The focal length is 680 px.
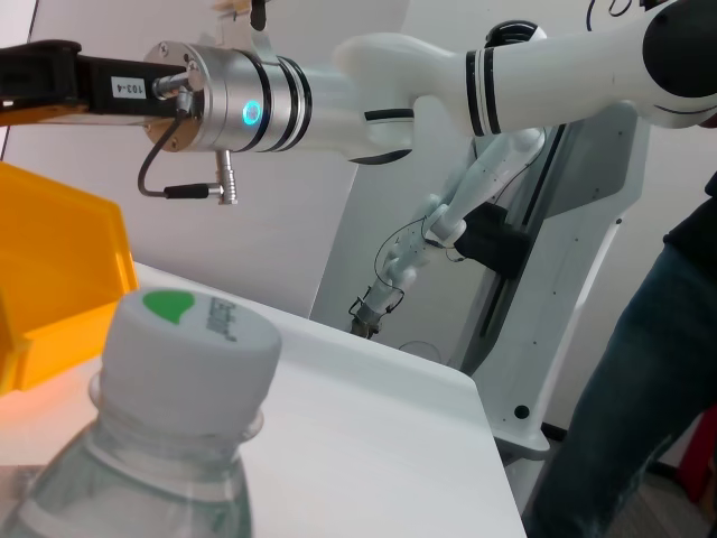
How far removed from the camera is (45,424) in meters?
0.411

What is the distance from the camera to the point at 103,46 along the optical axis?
2.620ft

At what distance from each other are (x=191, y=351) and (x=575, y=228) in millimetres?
1979

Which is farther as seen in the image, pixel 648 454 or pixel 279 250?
pixel 648 454

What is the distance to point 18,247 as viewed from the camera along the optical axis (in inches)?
19.41

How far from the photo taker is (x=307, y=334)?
0.731 m

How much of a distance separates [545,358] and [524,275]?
259 mm

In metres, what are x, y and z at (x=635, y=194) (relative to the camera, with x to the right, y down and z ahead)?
(0.797, -0.218, 1.928)

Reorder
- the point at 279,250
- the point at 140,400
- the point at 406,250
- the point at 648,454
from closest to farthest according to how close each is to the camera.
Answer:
1. the point at 140,400
2. the point at 279,250
3. the point at 648,454
4. the point at 406,250

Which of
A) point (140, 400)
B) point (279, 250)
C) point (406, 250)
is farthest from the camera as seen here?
point (406, 250)

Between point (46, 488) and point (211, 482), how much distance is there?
1.20 inches

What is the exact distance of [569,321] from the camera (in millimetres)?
2023

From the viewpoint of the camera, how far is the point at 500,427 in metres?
2.128

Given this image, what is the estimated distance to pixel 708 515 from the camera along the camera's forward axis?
9.121 feet

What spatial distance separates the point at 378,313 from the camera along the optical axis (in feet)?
6.804

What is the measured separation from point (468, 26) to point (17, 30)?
1975 mm

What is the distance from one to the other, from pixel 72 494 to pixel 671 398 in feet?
4.223

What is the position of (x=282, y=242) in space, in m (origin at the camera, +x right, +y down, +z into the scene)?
(-0.084, -0.036, 0.840)

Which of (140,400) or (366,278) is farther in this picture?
(366,278)

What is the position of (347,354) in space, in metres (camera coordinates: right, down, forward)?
(-0.003, 0.086, 0.708)

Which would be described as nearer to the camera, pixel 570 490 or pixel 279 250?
pixel 279 250

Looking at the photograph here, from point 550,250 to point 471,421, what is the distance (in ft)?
4.777

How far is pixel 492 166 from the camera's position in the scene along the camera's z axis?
188.9 cm
